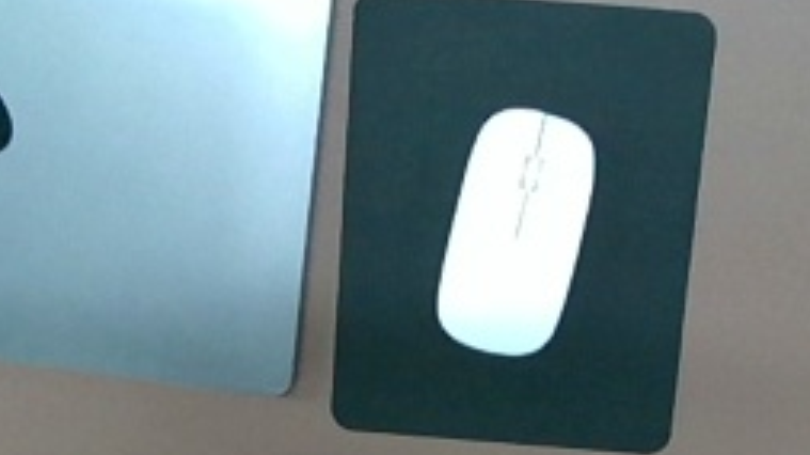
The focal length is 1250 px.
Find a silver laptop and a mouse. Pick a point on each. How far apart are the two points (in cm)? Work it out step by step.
Silver laptop: at (8, 129), depth ~ 56.7 cm
Mouse: at (526, 187), depth ~ 56.9 cm
Difference in the image plane ~ 23.9 cm
Depth difference = 56.9 - 56.7 = 0.2 cm
Straight-line distance = sqrt(difference in the image plane**2 + depth difference**2) = sqrt(23.9**2 + 0.2**2) = 23.9 cm
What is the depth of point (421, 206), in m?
0.57
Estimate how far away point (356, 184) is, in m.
0.57
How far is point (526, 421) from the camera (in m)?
0.60
